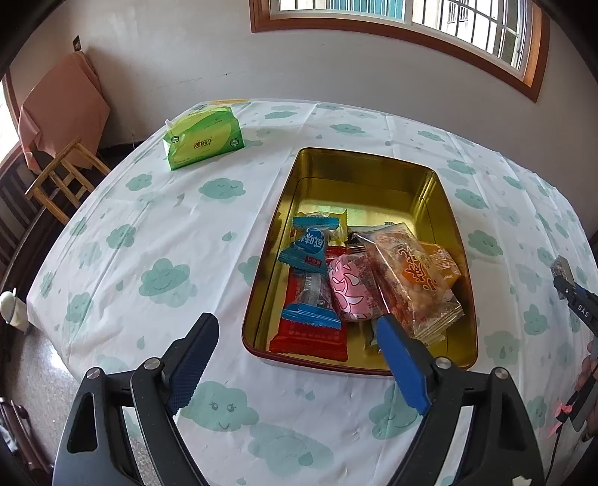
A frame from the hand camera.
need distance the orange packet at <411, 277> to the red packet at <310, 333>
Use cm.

8.8 cm.

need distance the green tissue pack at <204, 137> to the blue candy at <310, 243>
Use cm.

26.9 cm.

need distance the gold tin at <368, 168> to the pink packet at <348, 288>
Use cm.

17.8 cm.

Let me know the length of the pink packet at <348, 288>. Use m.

0.051 m.

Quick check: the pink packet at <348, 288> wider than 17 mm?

Yes.

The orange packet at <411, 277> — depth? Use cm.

15.0 cm.

